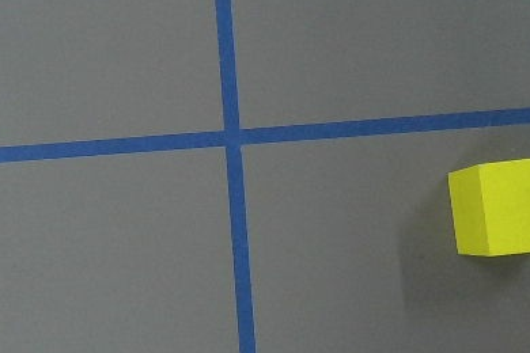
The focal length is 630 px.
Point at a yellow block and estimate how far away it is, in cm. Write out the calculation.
Location: (514, 205)
Edge pixels: (508, 160), (520, 253)
Size in pixels = √((520 − 508)² + (253 − 160)²) = 94 px
Actual size ≈ 5.1 cm
Distance from the camera = focal length × actual size ÷ size in pixels = 630 × 5.1 ÷ 94 = 34.2 cm
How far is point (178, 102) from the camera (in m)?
0.41
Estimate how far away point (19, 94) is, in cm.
41.2
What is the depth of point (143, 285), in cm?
40.1
